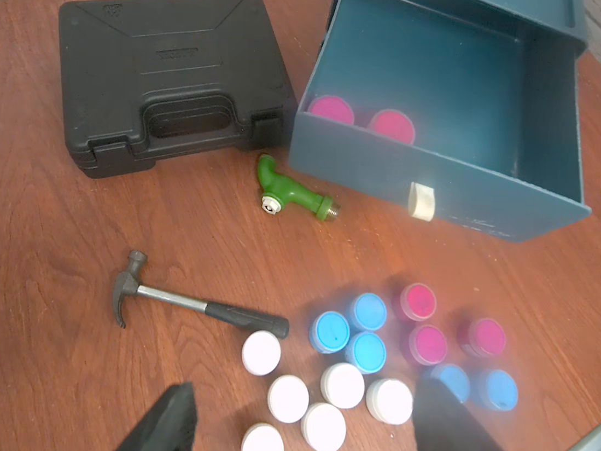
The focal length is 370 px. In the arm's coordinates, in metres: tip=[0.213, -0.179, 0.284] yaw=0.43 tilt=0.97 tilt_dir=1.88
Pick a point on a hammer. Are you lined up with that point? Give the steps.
Hammer: at (248, 319)
Going straight down, the gripper lands at: (255, 394)
Gap right in the image ≈ -0.012 m
Gap up in the image ≈ 0.060 m
Image right, in the arm's axes = (cos(yaw), sin(yaw)) = (cos(0.43), sin(0.43)) = (0.909, 0.417)
Image up, in the arm's axes = (-sin(yaw), cos(yaw)) = (-0.417, 0.909)
Move = gap right × image right + gap up × image up = -0.012 × (0.909, 0.417) + 0.060 × (-0.417, 0.909) = (-0.036, 0.050) m
Goal = tip + move = (0.213, -0.179) + (-0.036, 0.050) = (0.177, -0.129) m
Distance to move = √((-0.036)² + 0.050²) = 0.062 m
Lined up (within 0.02 m)? 0.062 ≥ 0.02, so no
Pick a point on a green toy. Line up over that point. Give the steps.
Green toy: at (284, 191)
Going straight down, the gripper lands at: (255, 394)
Gap right in the image ≈ 0.018 m
Gap up in the image ≈ 0.183 m
Image right, in the arm's axes = (cos(yaw), sin(yaw)) = (cos(0.43), sin(0.43)) = (0.909, 0.417)
Image up, in the arm's axes = (-sin(yaw), cos(yaw)) = (-0.417, 0.909)
Move = gap right × image right + gap up × image up = 0.018 × (0.909, 0.417) + 0.183 × (-0.417, 0.909) = (-0.060, 0.174) m
Goal = tip + move = (0.213, -0.179) + (-0.060, 0.174) = (0.153, -0.005) m
Distance to move = √((-0.060)² + 0.174²) = 0.184 m
Lined up to begin with (within 0.02 m)? 0.184 ≥ 0.02, so no
